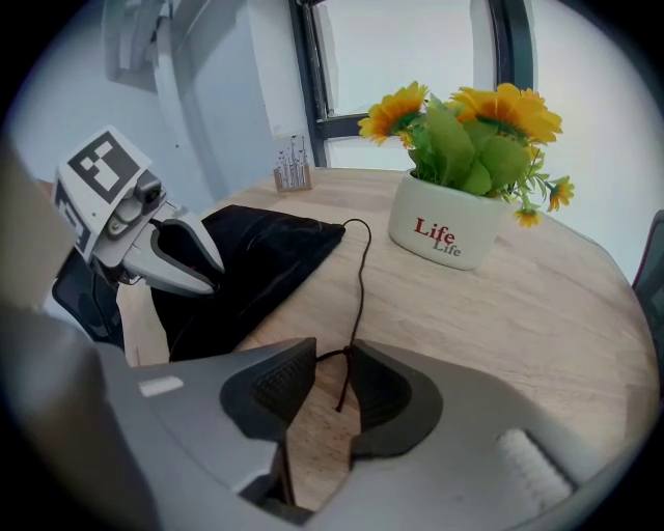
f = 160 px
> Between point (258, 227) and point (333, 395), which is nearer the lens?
point (333, 395)
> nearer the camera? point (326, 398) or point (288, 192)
point (326, 398)
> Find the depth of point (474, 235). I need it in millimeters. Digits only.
113
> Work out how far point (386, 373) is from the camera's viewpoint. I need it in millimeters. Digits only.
68
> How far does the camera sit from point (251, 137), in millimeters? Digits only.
586
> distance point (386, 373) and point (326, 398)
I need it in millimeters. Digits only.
50
